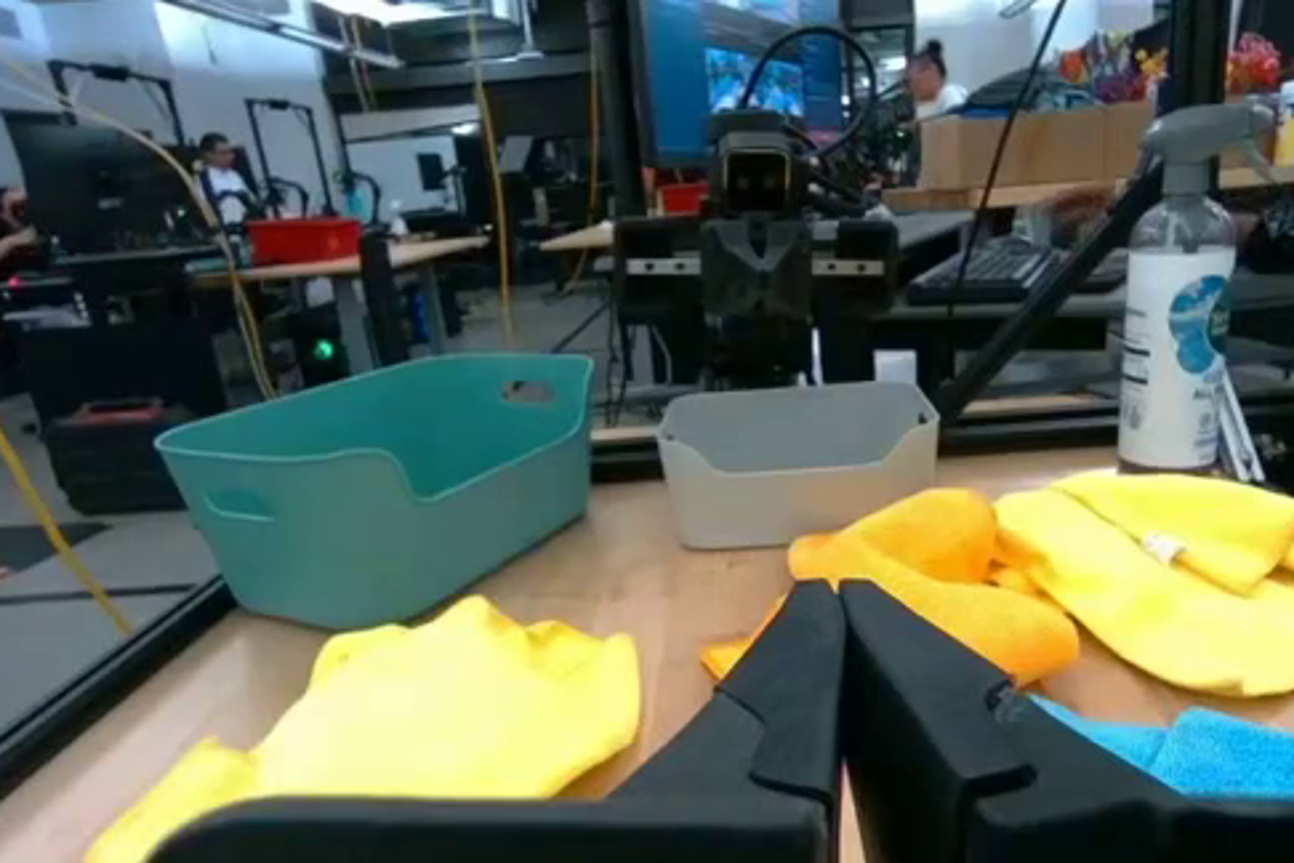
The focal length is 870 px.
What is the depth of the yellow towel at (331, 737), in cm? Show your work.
Physical size ≈ 20.6 cm
Edges: (166, 776), (638, 667)
Apparent size = √((638 − 166)² + (776 − 667)²) = 484 px
Distance from the camera = focal length × physical size ÷ apparent size = 870 × 20.6 ÷ 484 = 37.0 cm
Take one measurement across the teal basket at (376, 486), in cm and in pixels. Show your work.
Physical size ≈ 25.4 cm
Edges: (210, 546), (590, 439)
Apparent size = √((590 − 210)² + (546 − 439)²) = 395 px
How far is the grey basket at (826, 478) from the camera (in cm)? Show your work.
Physical size ≈ 18.4 cm
Edges: (668, 474), (936, 456)
Apparent size = √((936 − 668)² + (474 − 456)²) = 269 px
Distance from the camera = focal length × physical size ÷ apparent size = 870 × 18.4 ÷ 269 = 59.5 cm
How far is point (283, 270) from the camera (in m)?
3.907
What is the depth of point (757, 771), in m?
0.062
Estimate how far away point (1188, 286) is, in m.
0.617
